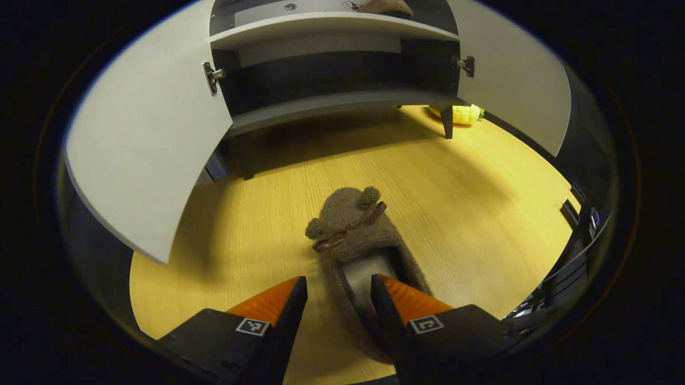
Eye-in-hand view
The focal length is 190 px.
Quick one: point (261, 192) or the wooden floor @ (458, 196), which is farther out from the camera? That's point (261, 192).
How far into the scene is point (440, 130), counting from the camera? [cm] Depth: 40.8 centimeters.
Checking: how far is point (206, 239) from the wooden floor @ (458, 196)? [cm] They're about 42.1 centimeters apart.
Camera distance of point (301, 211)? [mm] 271 millimeters or so.
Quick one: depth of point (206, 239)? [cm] Point (206, 239) sits about 23.9 centimeters away.
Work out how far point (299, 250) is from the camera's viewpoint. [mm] 223 millimeters, roughly.
